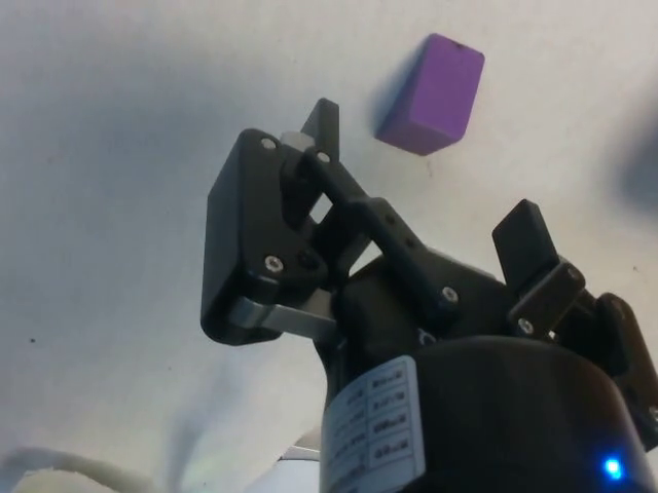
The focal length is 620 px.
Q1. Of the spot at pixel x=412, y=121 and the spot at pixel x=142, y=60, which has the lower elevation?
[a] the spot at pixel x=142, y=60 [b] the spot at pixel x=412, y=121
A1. [a]

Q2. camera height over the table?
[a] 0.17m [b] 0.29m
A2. [b]

